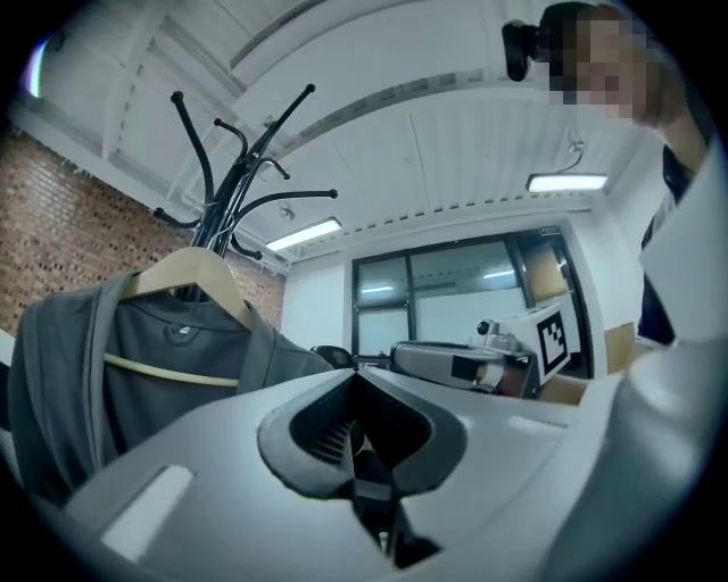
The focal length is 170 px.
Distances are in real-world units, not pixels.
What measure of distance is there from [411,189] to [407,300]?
4.957 ft

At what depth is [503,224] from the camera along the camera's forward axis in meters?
1.919

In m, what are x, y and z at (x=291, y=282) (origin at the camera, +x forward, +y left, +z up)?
(3.203, 1.270, 0.124)

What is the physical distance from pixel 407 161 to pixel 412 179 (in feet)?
0.794

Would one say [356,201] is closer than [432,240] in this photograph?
Yes

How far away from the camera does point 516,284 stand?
1914 mm

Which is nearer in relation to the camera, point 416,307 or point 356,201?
point 356,201

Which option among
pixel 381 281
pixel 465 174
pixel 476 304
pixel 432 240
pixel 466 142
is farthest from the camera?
pixel 381 281

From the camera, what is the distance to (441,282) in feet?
7.922

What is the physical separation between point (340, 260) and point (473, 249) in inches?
84.67

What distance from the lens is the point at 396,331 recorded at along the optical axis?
2.442 metres

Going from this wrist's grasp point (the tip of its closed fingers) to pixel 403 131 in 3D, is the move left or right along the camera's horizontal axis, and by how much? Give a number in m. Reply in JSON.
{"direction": "right", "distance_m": 0.402}

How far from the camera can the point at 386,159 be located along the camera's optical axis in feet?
4.915

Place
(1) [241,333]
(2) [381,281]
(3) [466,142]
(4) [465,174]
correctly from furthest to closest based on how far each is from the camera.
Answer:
1. (2) [381,281]
2. (4) [465,174]
3. (3) [466,142]
4. (1) [241,333]

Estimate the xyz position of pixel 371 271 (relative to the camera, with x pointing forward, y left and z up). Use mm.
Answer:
(2996, -244, 314)

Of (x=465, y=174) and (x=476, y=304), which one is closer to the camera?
(x=465, y=174)

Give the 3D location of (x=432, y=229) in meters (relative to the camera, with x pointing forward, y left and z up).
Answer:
(2.268, -1.076, 0.858)

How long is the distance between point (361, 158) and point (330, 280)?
6.028 feet

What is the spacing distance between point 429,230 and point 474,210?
2.319ft

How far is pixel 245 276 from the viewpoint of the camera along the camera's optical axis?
2508mm

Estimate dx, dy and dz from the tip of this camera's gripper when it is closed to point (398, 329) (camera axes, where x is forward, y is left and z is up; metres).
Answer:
(2.326, -0.594, -0.537)

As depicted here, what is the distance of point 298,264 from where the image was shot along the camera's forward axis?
3.267 metres

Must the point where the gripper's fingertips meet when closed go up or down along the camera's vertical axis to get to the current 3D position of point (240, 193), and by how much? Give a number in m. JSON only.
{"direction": "up", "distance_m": 0.227}

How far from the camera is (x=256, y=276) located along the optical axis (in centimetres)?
270.2

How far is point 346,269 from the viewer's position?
2.816 metres

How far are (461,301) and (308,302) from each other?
2391 mm

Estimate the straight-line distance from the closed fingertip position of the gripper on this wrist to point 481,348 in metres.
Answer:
0.133
